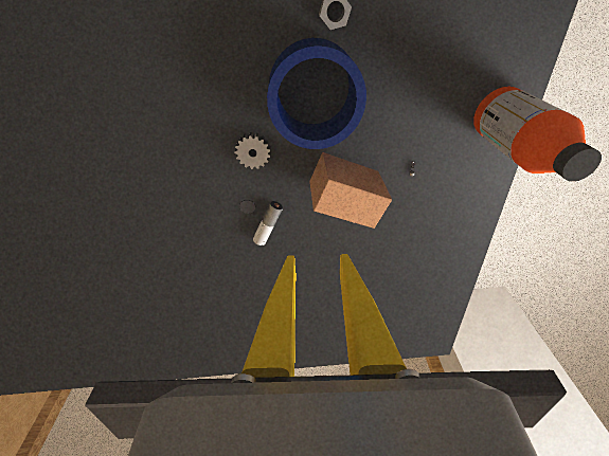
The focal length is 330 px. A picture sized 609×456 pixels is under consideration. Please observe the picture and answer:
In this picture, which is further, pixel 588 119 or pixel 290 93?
pixel 588 119

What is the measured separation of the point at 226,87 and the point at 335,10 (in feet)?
0.427

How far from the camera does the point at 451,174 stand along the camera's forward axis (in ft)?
1.398

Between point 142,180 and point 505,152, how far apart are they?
0.411m

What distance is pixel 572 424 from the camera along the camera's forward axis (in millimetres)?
1304

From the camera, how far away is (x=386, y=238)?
48.6 cm

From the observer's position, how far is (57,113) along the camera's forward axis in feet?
1.177

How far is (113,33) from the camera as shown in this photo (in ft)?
1.042

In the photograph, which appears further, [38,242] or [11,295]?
[11,295]

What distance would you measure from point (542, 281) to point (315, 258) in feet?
6.454

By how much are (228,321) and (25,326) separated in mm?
336

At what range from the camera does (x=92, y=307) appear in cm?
54.3

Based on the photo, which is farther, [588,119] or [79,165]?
[588,119]

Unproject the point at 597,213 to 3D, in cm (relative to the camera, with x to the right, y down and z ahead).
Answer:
(144.3, -7.2, 160.5)

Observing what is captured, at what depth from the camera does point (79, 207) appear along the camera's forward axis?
42.9 centimetres

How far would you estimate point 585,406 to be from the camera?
4.438 feet

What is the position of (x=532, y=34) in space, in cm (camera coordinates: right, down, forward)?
(23.0, -19.5, 33.4)
